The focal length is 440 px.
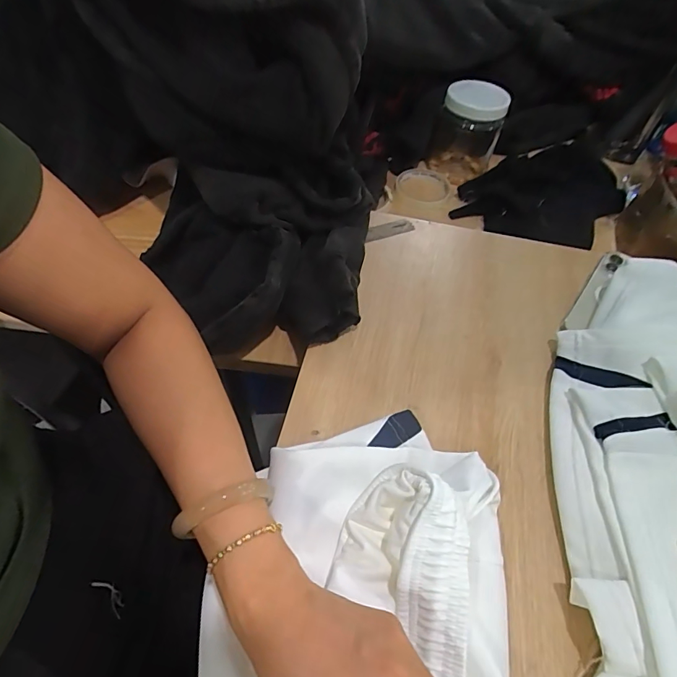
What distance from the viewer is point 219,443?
29.6 centimetres

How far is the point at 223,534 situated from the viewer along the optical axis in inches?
10.37

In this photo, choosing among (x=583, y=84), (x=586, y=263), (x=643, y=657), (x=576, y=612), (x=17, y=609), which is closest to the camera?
(x=17, y=609)

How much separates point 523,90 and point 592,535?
74.3cm

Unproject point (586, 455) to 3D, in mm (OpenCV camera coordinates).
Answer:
(205, 97, 361)

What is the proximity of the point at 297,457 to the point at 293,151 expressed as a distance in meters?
0.34

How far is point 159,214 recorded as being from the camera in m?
0.61

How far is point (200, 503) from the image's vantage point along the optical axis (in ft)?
0.91

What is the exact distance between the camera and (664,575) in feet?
0.98

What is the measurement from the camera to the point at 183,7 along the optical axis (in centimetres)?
40.5

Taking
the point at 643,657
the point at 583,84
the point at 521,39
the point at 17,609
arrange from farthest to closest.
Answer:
the point at 583,84 → the point at 521,39 → the point at 643,657 → the point at 17,609

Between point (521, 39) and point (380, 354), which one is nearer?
point (380, 354)

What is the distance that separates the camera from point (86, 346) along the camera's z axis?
31.2 cm

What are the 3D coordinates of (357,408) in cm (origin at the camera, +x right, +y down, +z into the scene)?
(1.8, 6.8, 41.9)

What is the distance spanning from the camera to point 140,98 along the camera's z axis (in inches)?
18.95

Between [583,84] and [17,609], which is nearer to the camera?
[17,609]

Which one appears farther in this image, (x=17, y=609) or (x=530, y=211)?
(x=530, y=211)

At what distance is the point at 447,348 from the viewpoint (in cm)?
46.2

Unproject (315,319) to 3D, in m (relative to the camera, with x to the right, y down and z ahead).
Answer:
(-0.024, -0.020, 0.449)

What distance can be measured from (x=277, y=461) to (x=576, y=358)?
31.1 cm

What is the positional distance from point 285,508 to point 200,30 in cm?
44.1

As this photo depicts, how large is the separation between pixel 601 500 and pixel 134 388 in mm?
360

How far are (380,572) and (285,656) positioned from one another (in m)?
0.09
